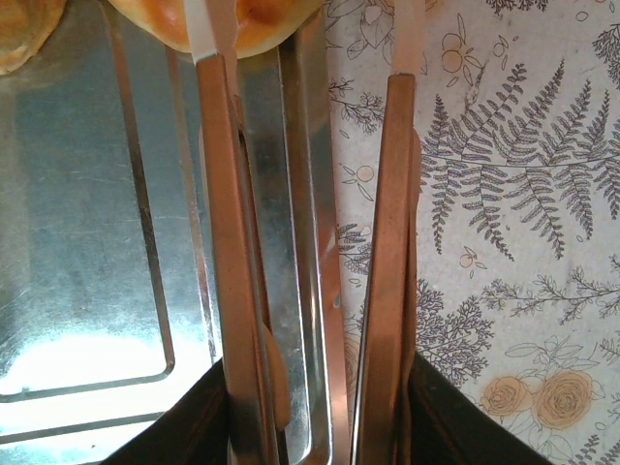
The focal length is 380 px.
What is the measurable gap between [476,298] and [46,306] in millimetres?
216

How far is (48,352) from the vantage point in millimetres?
179

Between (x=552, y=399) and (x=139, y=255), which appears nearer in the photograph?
(x=139, y=255)

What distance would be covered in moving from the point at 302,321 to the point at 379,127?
103 millimetres

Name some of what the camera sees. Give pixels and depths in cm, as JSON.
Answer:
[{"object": "golden bread", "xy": [257, 24], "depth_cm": 14.3}]

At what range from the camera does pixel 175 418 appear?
0.064 m

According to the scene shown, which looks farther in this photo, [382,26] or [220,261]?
[382,26]

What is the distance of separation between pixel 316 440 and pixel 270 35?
0.666 ft

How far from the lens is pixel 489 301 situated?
0.207 metres

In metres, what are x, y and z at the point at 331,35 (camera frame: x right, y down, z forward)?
(0.009, -0.090, 0.168)

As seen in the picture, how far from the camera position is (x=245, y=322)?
78mm

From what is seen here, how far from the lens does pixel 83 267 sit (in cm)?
17.3

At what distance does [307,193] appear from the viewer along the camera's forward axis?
17.5 cm

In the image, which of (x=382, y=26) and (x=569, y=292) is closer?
(x=382, y=26)

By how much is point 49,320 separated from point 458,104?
22.1 centimetres

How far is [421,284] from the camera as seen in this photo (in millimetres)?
199

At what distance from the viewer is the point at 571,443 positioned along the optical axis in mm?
236

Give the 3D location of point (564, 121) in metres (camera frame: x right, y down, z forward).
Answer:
(0.129, -0.059, 0.191)
